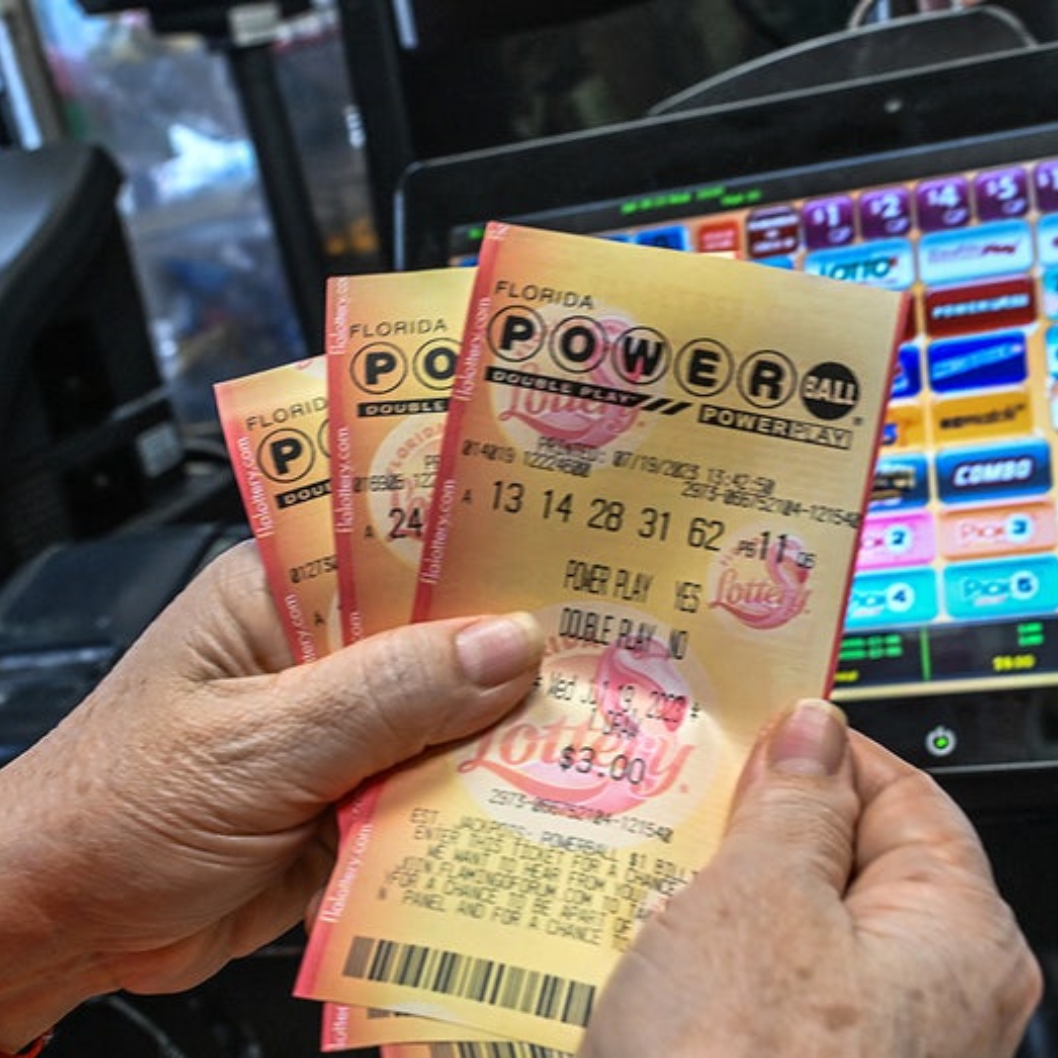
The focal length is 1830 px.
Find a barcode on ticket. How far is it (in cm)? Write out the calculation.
Position in the image: (470, 980)
Endpoints: (348, 953), (593, 1006)
Size in pixels = sqrt((593 - 348)^2 + (1006 - 953)^2) = 251 px
Physical size ≈ 5.3 cm
Depth = focal length * physical size / size in pixels = 1830 * 5.3 / 251 = 38.6 cm
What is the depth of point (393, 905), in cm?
39.9
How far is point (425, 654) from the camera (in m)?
0.405
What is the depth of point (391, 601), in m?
0.423
